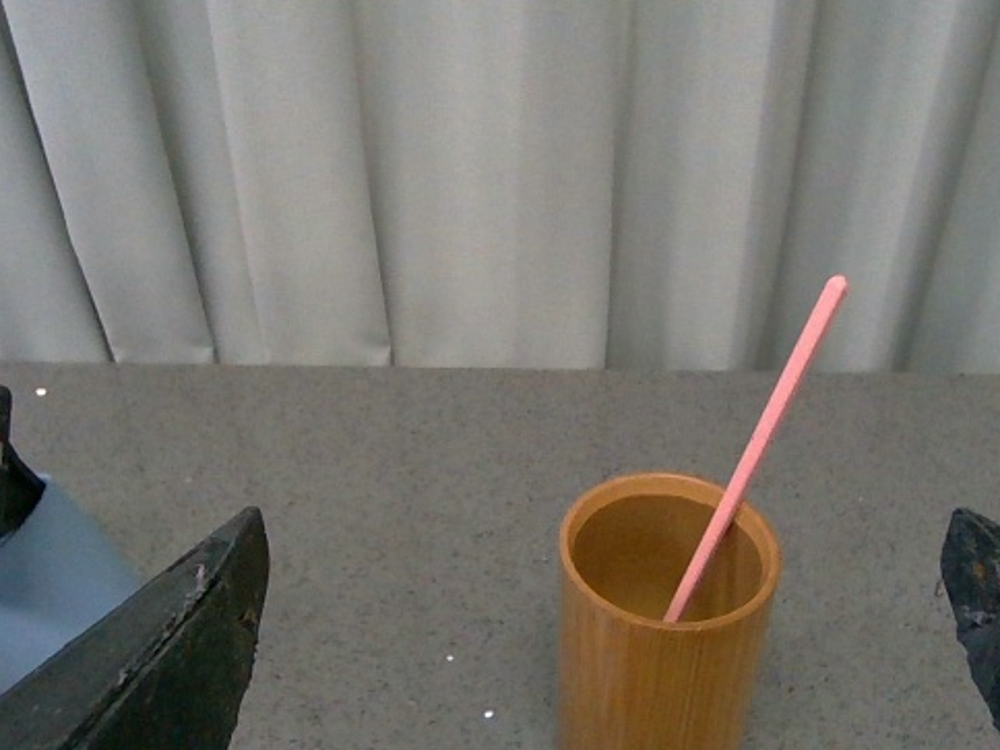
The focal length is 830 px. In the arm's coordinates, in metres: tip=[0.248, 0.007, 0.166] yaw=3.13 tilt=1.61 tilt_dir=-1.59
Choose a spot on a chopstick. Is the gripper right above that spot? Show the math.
Chopstick: pixel (759, 439)
Going straight down, the gripper lands: below the picture
Error right in the picture: about 0.074 m
Error up in the picture: about 0.168 m
Picture right, in the arm's axes = (cos(yaw), sin(yaw)) = (cos(3.13), sin(3.13)) = (-1.000, 0.012)
Picture up, in the arm's axes = (-sin(yaw), cos(yaw)) = (-0.012, -1.000)
Move = error right * picture right + error up * picture up = 0.074 * (-1.000, 0.012) + 0.168 * (-0.012, -1.000) = (-0.076, -0.167) m
New position = tip + move = (0.248, 0.007) + (-0.076, -0.167) = (0.172, -0.160) m
Length of the move = sqrt((-0.076)^2 + (-0.167)^2) = 0.183 m
Lined up (within 0.02 m)? 0.183 >= 0.02, so no
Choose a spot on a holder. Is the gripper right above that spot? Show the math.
Holder: pixel (666, 666)
Going straight down, the gripper lands: below the picture
Error right in the picture: about 0.038 m
Error up in the picture: about 0.123 m
Picture right, in the arm's axes = (cos(yaw), sin(yaw)) = (cos(3.13), sin(3.13)) = (-1.000, 0.012)
Picture up, in the arm's axes = (-sin(yaw), cos(yaw)) = (-0.012, -1.000)
Move = error right * picture right + error up * picture up = 0.038 * (-1.000, 0.012) + 0.123 * (-0.012, -1.000) = (-0.039, -0.123) m
New position = tip + move = (0.248, 0.007) + (-0.039, -0.123) = (0.209, -0.116) m
Length of the move = sqrt((-0.039)^2 + (-0.123)^2) = 0.129 m
Lined up (within 0.02 m)? 0.129 >= 0.02, so no
